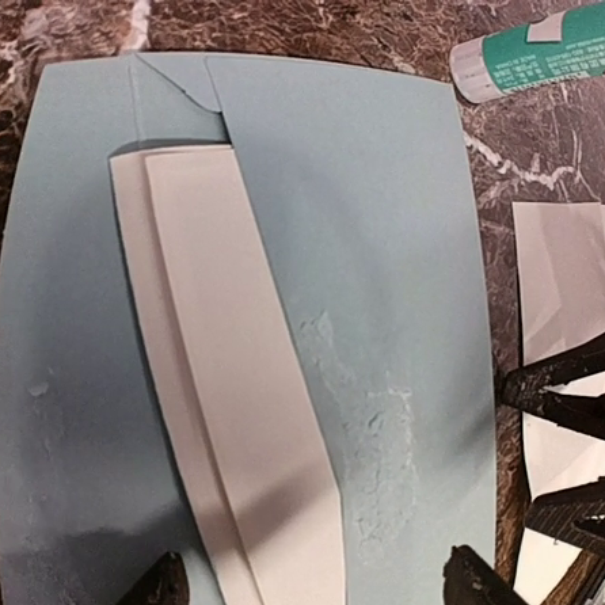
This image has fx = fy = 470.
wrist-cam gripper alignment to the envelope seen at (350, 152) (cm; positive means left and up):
-0.8, +8.1
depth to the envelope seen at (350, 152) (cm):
11.6
